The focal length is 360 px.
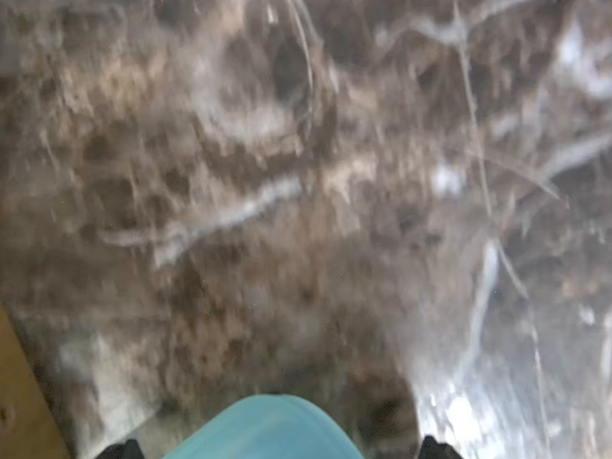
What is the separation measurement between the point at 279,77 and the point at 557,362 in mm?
108

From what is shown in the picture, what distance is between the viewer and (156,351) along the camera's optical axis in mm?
109

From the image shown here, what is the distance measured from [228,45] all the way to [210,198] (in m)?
0.041

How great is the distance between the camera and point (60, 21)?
0.106 m

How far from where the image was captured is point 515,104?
0.106m

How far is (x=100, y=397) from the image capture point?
11.0cm

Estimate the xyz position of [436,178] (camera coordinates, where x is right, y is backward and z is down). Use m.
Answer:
(0.036, -0.107, -0.013)

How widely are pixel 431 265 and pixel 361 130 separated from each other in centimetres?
4.1

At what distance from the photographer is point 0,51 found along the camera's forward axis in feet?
0.351

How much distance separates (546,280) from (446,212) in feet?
0.105

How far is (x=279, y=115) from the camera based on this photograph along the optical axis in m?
0.107

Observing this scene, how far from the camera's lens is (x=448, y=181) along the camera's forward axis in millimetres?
107

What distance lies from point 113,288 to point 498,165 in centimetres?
11.8

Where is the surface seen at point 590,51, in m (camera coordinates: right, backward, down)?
(0.074, -0.105, -0.043)

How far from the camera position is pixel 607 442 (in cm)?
10.7

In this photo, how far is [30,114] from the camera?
0.107 m

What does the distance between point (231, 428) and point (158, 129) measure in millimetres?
86

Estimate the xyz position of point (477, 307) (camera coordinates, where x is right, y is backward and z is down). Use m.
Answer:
(0.048, -0.107, 0.021)
